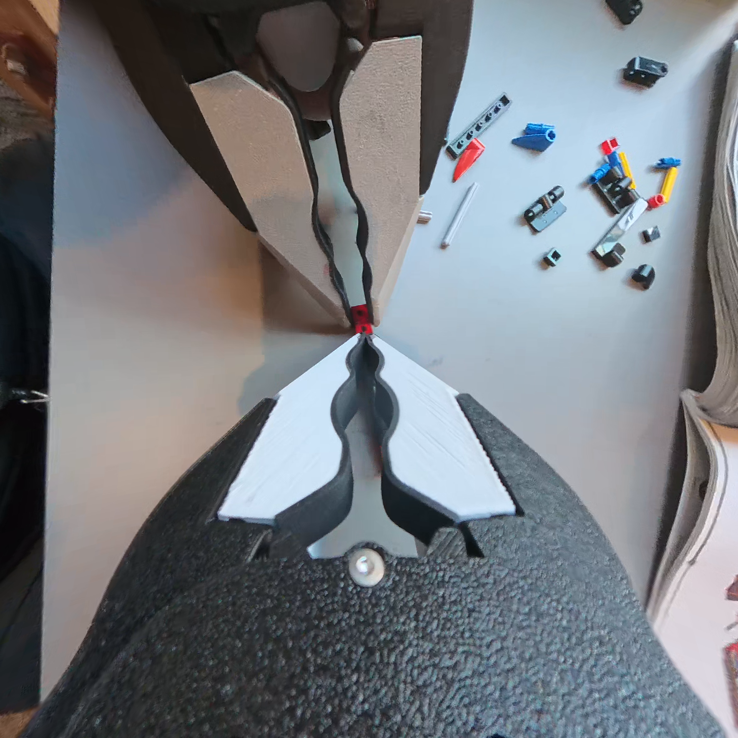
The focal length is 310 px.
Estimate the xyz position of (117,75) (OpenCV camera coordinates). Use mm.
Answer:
(-120, -140, 148)

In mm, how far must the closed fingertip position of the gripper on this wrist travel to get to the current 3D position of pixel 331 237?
59

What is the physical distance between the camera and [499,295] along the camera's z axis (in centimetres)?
17.8

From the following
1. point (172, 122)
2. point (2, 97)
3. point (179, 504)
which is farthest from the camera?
point (2, 97)

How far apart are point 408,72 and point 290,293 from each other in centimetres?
9.9

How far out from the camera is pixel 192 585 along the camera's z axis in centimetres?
5.2

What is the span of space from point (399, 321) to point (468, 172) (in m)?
0.095

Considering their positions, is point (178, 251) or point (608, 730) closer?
point (608, 730)

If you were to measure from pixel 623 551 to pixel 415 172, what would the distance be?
23.9cm

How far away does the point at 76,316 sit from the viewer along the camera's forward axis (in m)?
0.144

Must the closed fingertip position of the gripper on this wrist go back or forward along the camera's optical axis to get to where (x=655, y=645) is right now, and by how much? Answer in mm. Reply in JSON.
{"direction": "back", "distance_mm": 106}

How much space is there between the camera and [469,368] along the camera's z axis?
0.175 metres

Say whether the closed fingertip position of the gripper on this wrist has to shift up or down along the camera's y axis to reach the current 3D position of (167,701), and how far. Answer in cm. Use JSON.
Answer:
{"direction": "down", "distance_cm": 5.5}

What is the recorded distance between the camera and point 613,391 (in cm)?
18.8

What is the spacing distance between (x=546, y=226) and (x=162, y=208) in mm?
207

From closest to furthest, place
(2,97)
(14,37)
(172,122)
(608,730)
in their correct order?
(608,730) → (172,122) → (14,37) → (2,97)

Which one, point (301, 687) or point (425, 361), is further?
point (425, 361)

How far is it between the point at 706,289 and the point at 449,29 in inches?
9.08

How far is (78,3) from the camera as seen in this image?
0.145m

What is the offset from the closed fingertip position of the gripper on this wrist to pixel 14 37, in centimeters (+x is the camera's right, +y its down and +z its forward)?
(-65.8, -60.3, 42.2)

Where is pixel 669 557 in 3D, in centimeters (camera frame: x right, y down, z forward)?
(17.9, 11.2, 18.4)

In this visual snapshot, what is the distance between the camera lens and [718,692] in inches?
7.58

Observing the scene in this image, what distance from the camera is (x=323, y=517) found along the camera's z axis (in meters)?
0.069

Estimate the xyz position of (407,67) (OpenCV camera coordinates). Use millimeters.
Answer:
(11, -85, 88)

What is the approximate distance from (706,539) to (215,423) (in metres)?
0.273

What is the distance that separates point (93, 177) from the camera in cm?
14.6
